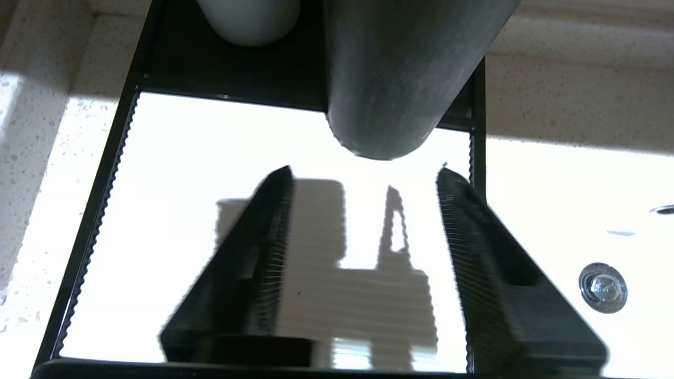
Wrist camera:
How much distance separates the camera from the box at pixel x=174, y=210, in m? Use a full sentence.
The box at pixel x=174, y=210 is at a depth of 0.184 meters.

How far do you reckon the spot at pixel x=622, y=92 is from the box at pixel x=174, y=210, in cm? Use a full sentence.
The distance separating the spot at pixel x=622, y=92 and the box at pixel x=174, y=210 is roughly 37.0 centimeters.

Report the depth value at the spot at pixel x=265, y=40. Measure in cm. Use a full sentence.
The range from the camera to the spot at pixel x=265, y=40 is 21.2 centimeters.

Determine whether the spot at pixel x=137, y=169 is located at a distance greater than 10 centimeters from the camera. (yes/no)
Yes.

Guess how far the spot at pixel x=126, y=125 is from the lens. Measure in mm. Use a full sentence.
The spot at pixel x=126, y=125 sits 192 millimeters from the camera.

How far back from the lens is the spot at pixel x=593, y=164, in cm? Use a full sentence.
Along the camera's viewing axis, the spot at pixel x=593, y=164 is 28.2 centimeters out.

